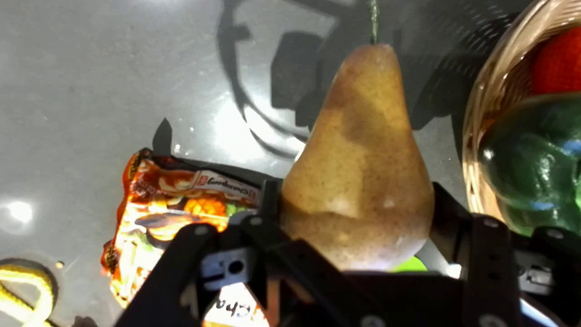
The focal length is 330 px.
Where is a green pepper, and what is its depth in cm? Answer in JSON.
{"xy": [529, 151], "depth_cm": 14.4}
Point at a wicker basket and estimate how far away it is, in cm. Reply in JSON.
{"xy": [509, 83], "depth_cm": 21.6}
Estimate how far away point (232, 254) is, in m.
0.111
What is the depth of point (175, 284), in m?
0.087
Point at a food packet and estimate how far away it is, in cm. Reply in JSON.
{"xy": [180, 194], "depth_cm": 22.3}
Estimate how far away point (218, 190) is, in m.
0.231
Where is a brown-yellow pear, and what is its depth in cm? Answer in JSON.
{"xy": [357, 192], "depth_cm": 13.2}
